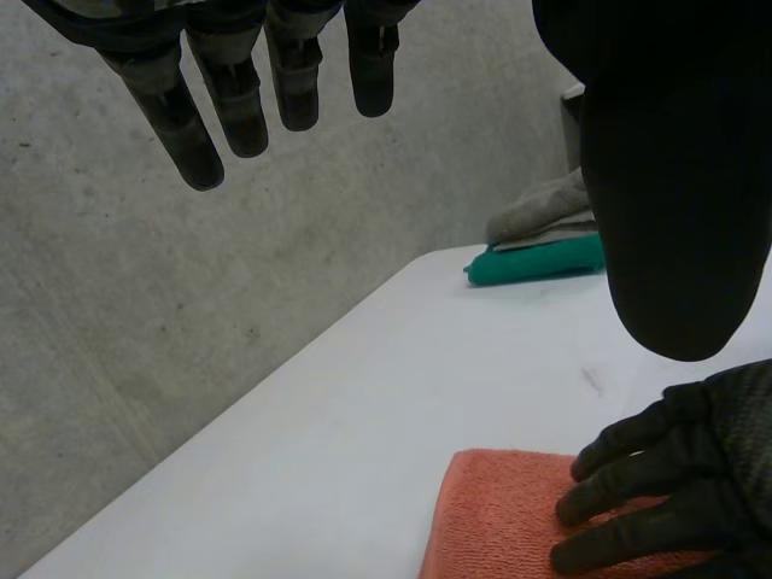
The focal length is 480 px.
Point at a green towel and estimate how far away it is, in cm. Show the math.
Pixel: (577, 256)
Edges: (532, 246), (536, 278)
Apparent span = sqrt((536 - 532)**2 + (278 - 246)**2) = 32 px
Actual span ~ 4.5 cm
Distance = focal length * actual span / apparent span = 480 * 4.5 / 32 = 67.5 cm
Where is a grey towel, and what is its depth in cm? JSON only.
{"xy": [553, 211], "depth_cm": 65.3}
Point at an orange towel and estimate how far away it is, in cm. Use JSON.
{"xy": [497, 530], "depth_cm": 27.4}
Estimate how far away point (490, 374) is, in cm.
50.4
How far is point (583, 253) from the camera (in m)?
0.608
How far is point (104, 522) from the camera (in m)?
0.554
